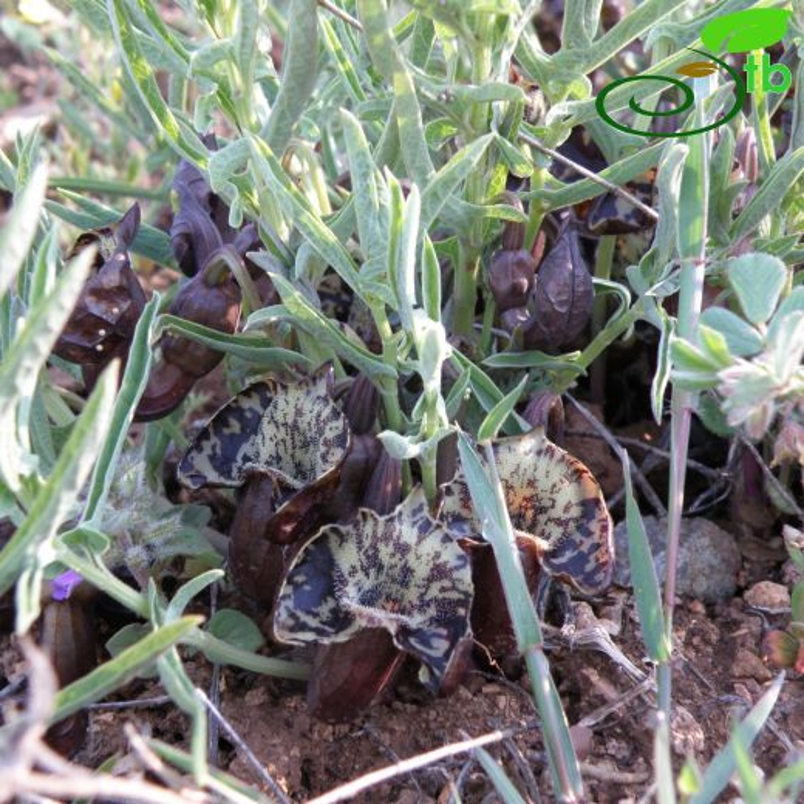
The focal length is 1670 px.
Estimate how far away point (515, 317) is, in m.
0.266
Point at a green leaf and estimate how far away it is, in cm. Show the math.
Position in the image: (121, 412)
Endpoints: (87, 523), (158, 294)
Size in the image = √((158 − 87)² + (523 − 294)²) = 240 px
True size ≈ 3.4 cm
Depth = focal length × true size / size in the image = 1670 × 3.4 / 240 = 23.7 cm
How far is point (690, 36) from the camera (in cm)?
25.4
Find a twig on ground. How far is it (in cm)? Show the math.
Position in the image: (591, 177)
Endpoints: (520, 133), (657, 215)
Size in the image = √((657 − 520)² + (215 − 133)²) = 160 px
True size ≈ 2.5 cm
Depth = focal length × true size / size in the image = 1670 × 2.5 / 160 = 26.1 cm
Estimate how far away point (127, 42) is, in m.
0.253
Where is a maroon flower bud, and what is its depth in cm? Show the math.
Position in the image: (70, 656)
Endpoints: (67, 755), (76, 588)
Size in the image = √((76 − 67)² + (755 − 588)²) = 167 px
True size ≈ 2.4 cm
Depth = focal length × true size / size in the image = 1670 × 2.4 / 167 = 24.0 cm
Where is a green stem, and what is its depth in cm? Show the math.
Position in the image: (475, 186)
Endpoints: (463, 334), (484, 16)
Size in the image = √((484 − 463)² + (334 − 16)²) = 319 px
True size ≈ 5.1 cm
Depth = focal length × true size / size in the image = 1670 × 5.1 / 319 = 26.7 cm
